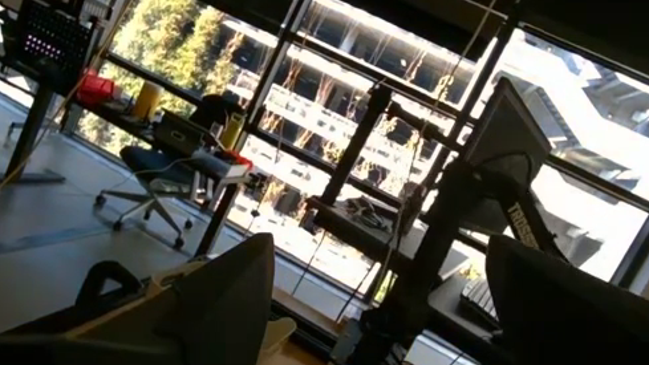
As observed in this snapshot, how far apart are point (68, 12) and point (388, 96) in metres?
1.88

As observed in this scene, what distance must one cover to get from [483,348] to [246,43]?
10.473ft

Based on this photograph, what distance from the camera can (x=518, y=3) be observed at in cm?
310.5

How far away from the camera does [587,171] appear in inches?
128.31

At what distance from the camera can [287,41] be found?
3573mm

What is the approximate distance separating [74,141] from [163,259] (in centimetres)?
182.3

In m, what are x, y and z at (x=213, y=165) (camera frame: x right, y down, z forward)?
(-0.562, -0.087, 2.183)

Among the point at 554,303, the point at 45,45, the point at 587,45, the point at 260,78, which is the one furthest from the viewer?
the point at 260,78

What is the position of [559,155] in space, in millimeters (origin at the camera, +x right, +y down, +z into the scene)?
(1837, -207, 3293)

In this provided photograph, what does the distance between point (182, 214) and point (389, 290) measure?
118.22 inches

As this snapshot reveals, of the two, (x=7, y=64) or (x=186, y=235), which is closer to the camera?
(x=7, y=64)

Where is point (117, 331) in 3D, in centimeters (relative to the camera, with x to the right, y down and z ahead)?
(-2.9, 2.1, 6.1)

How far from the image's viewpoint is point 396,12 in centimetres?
339.6

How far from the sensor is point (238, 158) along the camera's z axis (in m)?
2.35

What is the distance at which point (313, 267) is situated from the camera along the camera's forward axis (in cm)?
349.9

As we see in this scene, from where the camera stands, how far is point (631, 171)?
3.20m

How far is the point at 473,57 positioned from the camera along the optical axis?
3292 millimetres

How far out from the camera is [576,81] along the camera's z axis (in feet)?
10.60

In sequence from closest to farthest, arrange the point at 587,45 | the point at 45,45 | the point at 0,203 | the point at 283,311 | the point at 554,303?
the point at 554,303
the point at 283,311
the point at 45,45
the point at 0,203
the point at 587,45

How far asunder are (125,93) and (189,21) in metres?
1.45

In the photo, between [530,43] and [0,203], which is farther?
[530,43]

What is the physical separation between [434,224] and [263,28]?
10.592ft

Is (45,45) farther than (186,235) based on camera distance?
No
